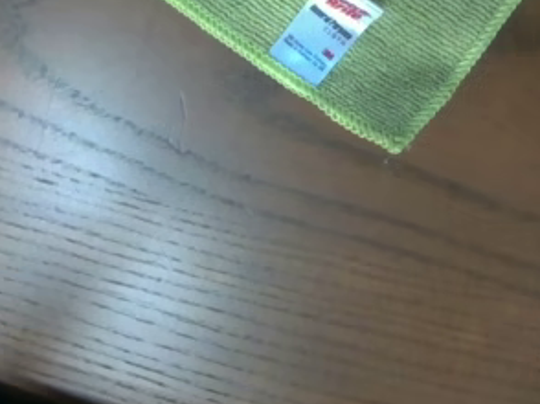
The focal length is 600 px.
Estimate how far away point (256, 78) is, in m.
0.22
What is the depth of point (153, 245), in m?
0.24
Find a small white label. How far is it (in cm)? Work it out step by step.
Pixel: (337, 15)
Endpoints: (299, 11), (347, 48)
Span in the image = √((347 - 299)² + (48 - 11)²) = 61 px
Actual span ≈ 2.1 cm
Distance from the camera = focal length · actual span / span in the image = 600 · 2.1 / 61 = 20.7 cm
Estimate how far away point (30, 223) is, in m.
0.24
